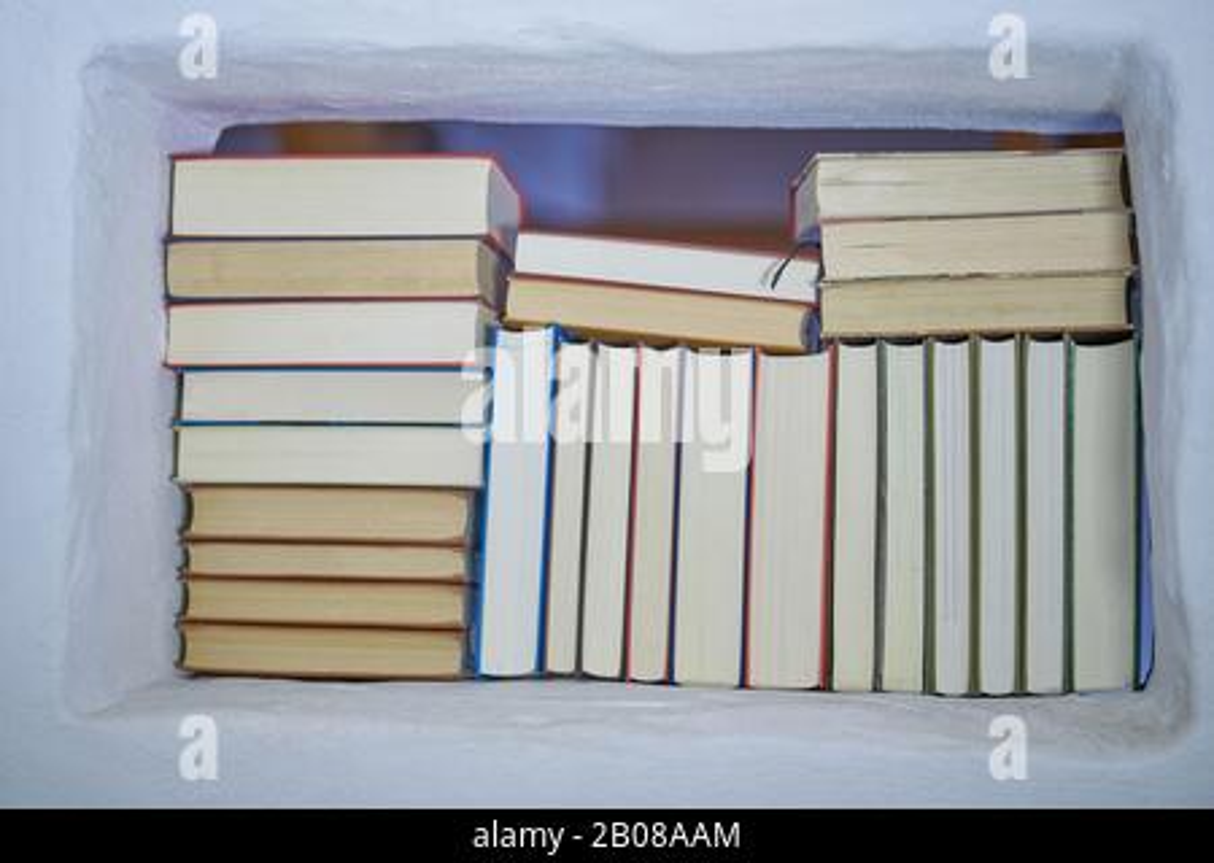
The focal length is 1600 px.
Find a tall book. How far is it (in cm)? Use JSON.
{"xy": [950, 519], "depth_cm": 94.4}
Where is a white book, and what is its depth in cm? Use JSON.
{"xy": [1045, 516], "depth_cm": 93.6}
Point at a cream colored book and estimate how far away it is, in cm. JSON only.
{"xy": [1104, 513], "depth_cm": 93.4}
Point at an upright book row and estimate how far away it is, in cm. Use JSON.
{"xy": [816, 513], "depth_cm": 95.2}
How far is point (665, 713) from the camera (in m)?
0.918
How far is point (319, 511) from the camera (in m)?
0.981
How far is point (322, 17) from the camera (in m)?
0.927
